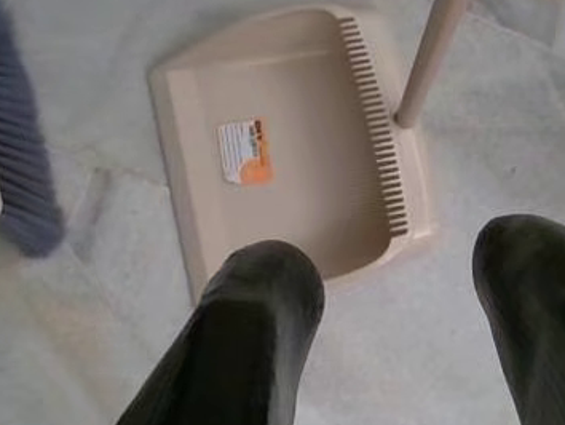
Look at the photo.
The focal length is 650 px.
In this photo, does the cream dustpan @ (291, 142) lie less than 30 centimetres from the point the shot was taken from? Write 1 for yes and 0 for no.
0
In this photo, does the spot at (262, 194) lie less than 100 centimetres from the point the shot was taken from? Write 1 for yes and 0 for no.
1
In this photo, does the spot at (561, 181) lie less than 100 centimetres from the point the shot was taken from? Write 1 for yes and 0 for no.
1
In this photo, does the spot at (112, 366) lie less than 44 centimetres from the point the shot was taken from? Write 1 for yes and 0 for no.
0
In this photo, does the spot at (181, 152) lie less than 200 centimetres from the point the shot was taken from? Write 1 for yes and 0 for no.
1
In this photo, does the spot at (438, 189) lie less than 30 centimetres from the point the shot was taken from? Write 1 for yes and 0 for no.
0
